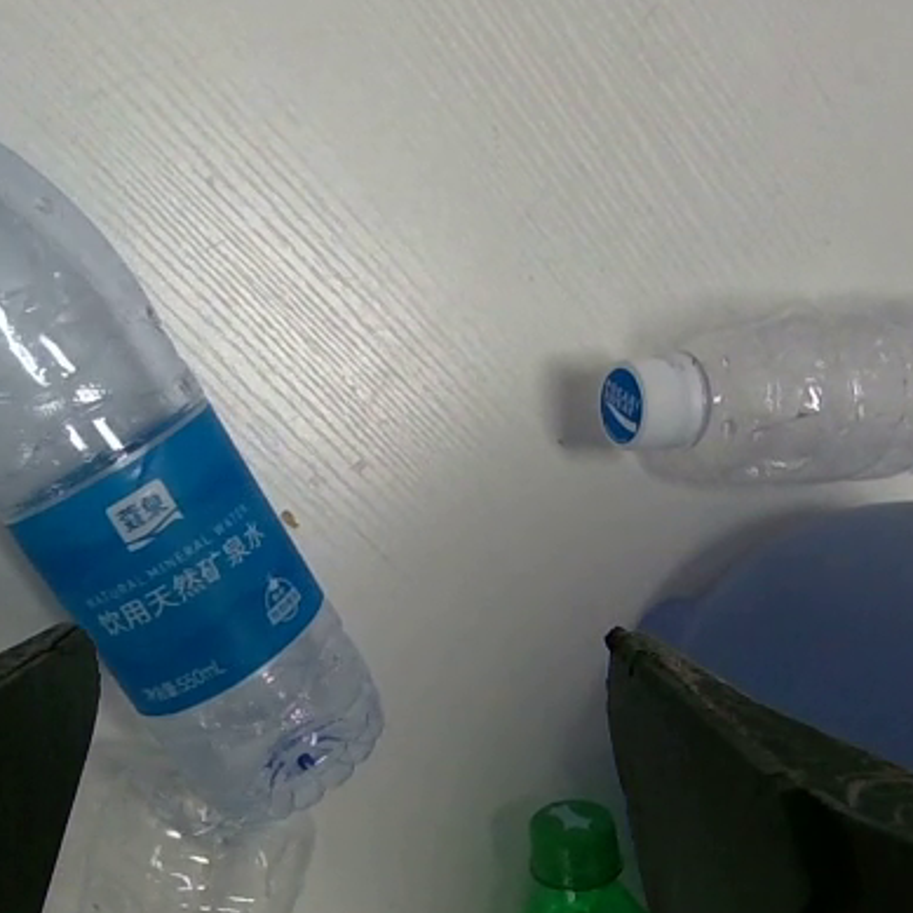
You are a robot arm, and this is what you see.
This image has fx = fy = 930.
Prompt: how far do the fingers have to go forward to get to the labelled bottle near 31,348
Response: Approx. 9.9 cm

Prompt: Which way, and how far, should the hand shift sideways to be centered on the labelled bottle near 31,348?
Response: Left 8.2 cm

